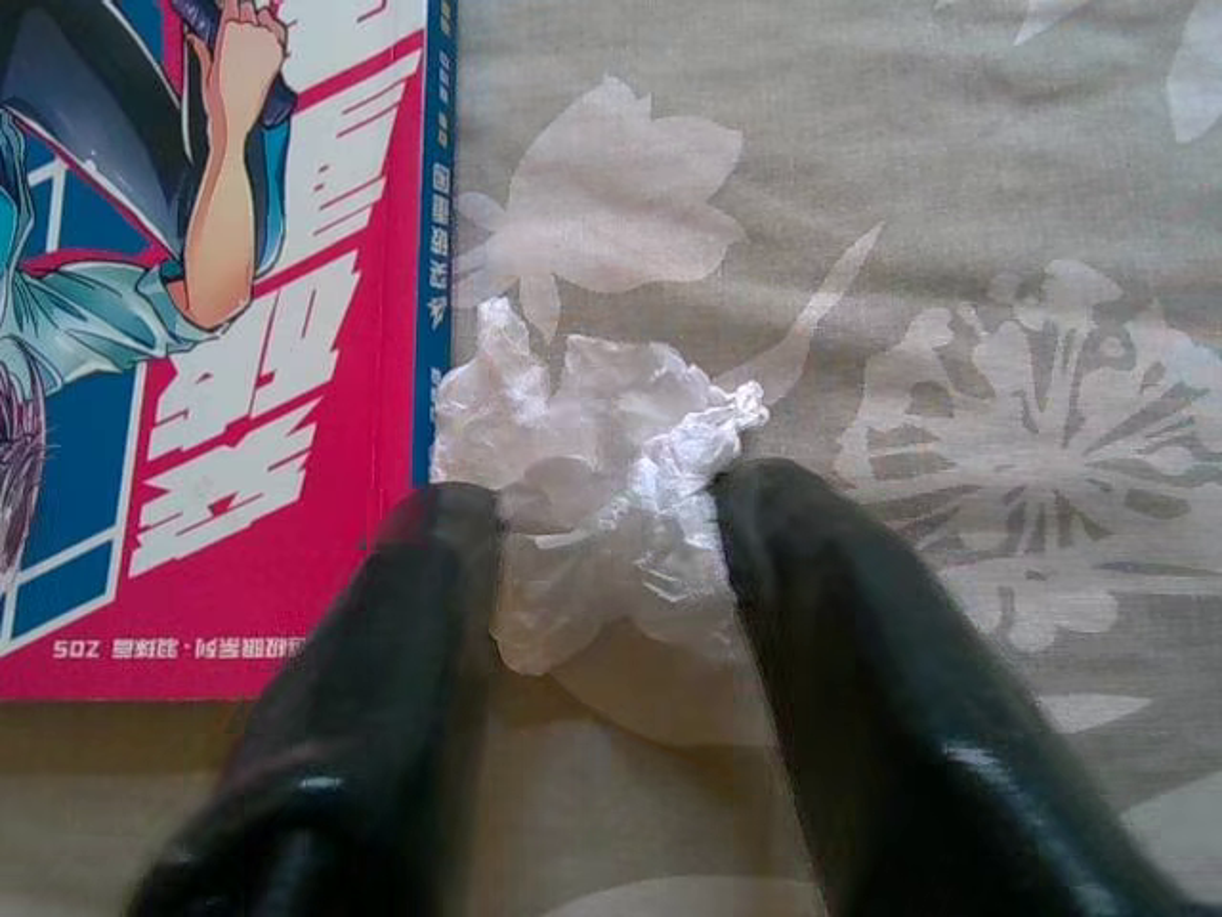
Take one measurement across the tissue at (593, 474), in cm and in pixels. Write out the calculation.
True size ≈ 4.5 cm
Endpoints: (575, 653), (608, 342)
Size in the image = √((608 - 575)² + (653 - 342)²) = 313 px
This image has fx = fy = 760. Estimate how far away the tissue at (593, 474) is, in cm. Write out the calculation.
Distance = focal length × true size / size in the image = 760 × 4.5 / 313 = 10.9 cm
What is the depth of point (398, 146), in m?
0.121
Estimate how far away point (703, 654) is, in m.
0.109
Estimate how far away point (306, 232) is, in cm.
12.0
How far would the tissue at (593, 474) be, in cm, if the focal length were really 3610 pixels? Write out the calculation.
Distance = focal length × true size / size in the image = 3610 × 4.5 / 313 = 51.9 cm
